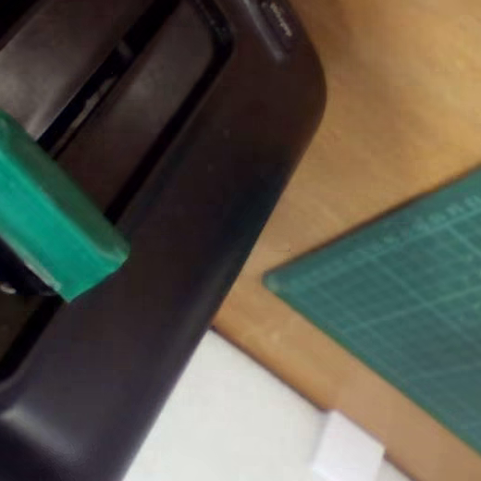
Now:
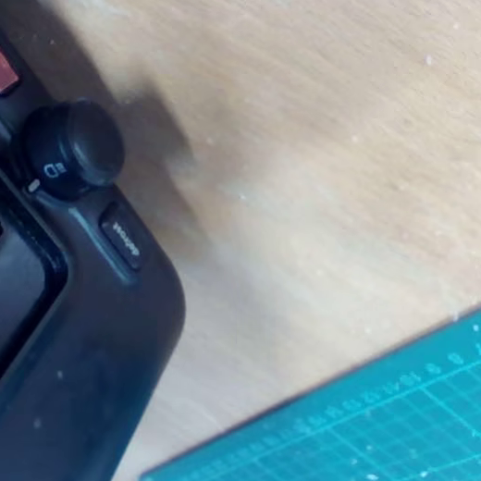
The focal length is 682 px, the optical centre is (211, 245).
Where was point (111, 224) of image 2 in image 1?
[269, 3]
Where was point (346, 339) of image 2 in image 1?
[478, 134]
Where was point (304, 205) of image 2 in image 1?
out of view
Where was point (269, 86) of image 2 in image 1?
out of view
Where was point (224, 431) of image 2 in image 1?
[345, 231]
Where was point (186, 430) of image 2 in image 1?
[309, 231]
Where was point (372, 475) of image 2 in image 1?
out of view
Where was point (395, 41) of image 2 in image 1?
out of view
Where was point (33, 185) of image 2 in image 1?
out of view
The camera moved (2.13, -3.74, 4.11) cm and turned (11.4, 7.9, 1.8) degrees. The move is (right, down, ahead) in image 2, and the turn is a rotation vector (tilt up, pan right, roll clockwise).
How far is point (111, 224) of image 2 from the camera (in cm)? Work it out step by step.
In image 1: (269, 3)
Lens distortion: small
Corrected for the turn = (269, 3) rotated by (-11.4, -7.9, -1.8) degrees = (169, 148)
Parallax in y = 148 - 224 = -76 px
Pixels from centre = 148 - 245 = -97 px
Depth = (focal length * move down - pixels from centre * move ahead) / parallax = (682 * (-3.74) - (-97) * 4.11) / (-76) = (-2550.68 - (-398.67)) / (-76) = -2152.01 / (-76) = 28.3 cm
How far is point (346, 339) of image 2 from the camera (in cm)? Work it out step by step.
In image 1: (478, 134)
Lens distortion: small
Corrected for the turn = (478, 134) rotated by (-11.4, -7.9, -1.8) degrees = (370, 266)
Parallax in y = 266 - 339 = -73 px
Pixels from centre = 266 - 245 = 21 px
Depth = (focal length * move down - pixels from centre * move ahead) / parallax = (682 * (-3.74) - 21 * 4.11) / (-73) = (-2550.68 - 86.31) / (-73) = -2636.99 / (-73) = 36.1 cm
